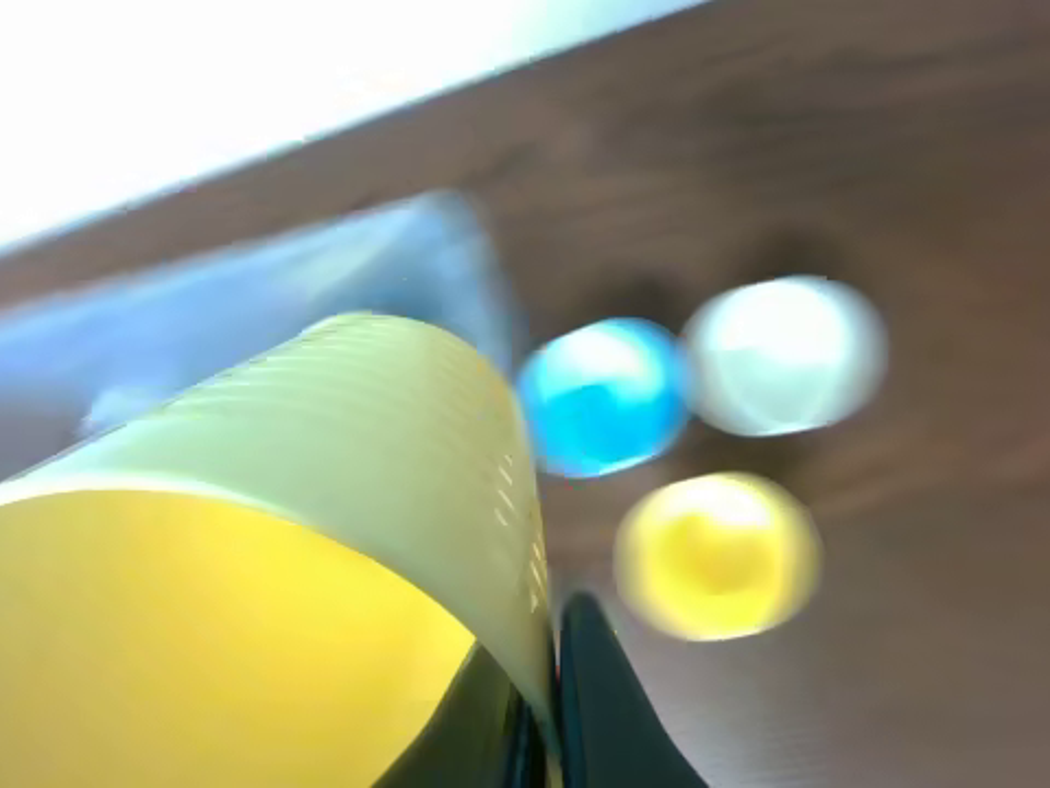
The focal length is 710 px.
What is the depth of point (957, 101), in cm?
42.4
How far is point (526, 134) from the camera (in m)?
0.499
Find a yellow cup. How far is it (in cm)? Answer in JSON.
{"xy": [714, 543], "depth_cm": 34.8}
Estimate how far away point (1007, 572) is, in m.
0.371
